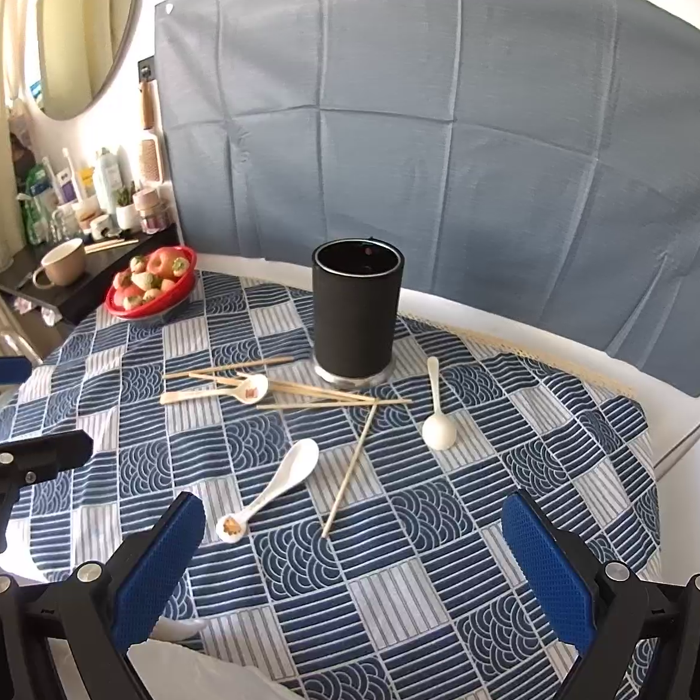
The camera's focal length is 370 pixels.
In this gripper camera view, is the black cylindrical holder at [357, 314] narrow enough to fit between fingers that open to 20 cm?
Yes.
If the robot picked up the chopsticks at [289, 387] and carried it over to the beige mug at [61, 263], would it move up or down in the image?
Up.
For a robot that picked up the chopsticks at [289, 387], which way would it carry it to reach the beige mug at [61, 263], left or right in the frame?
Left.
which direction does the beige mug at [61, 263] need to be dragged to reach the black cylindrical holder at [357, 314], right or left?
Right.
